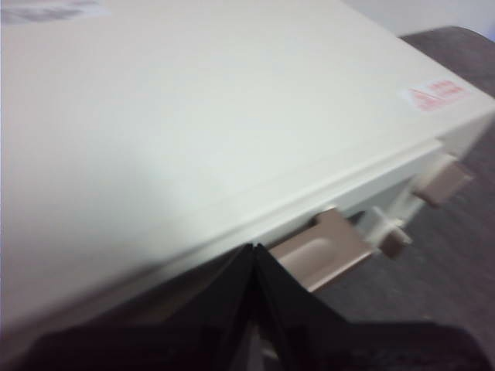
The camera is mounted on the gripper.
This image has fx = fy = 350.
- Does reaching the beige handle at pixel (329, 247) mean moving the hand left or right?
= right
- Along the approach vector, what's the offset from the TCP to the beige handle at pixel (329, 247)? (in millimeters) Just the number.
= 17
